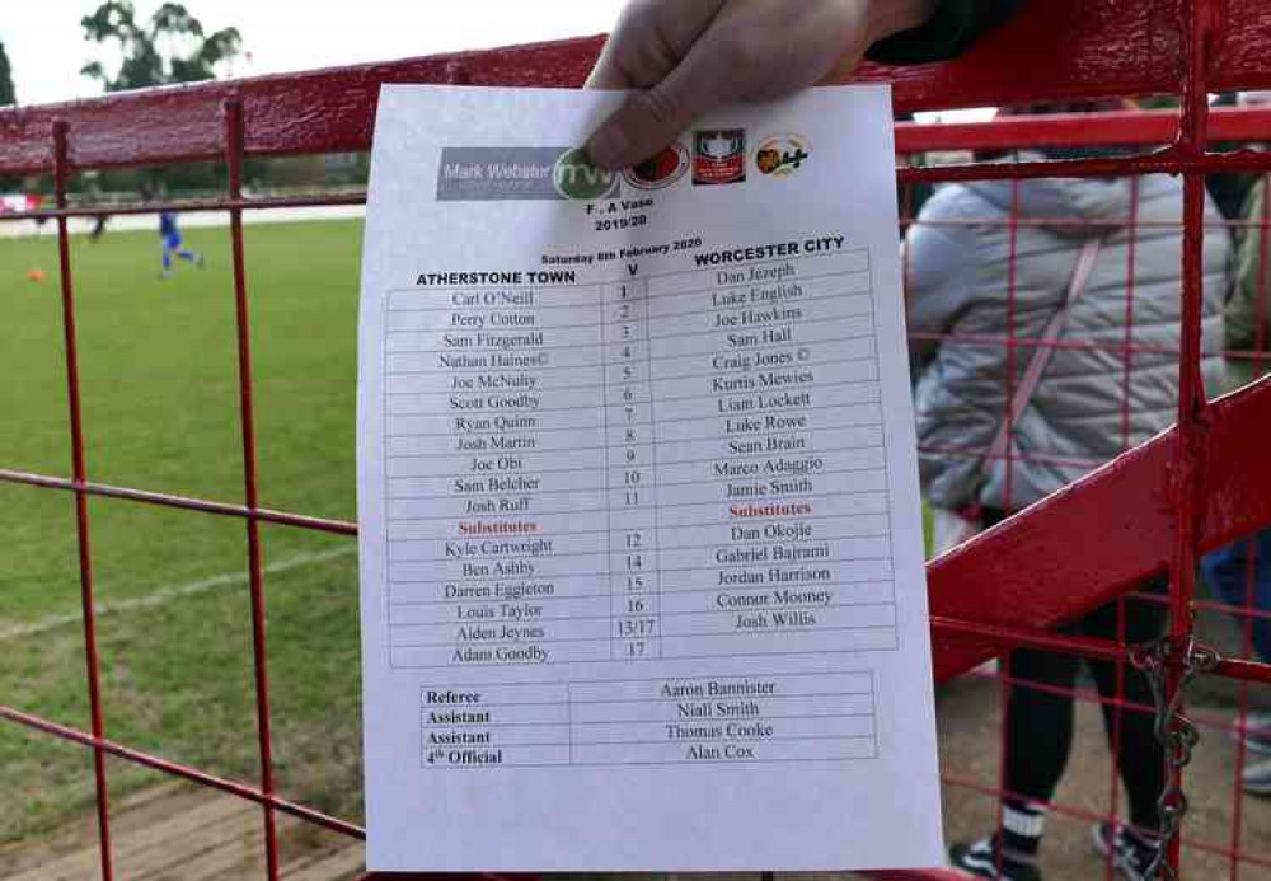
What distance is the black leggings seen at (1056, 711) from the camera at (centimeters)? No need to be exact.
~423 centimeters.

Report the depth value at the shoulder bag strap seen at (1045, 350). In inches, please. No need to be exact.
~161 inches.

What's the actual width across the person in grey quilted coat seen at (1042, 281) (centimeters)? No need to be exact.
~60 centimeters.

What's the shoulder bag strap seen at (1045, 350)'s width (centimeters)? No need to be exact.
~3 centimeters.

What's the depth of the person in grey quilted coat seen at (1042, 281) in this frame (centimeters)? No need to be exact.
~403 centimeters.

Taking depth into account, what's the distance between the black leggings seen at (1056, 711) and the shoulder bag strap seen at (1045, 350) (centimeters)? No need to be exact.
~71 centimeters.

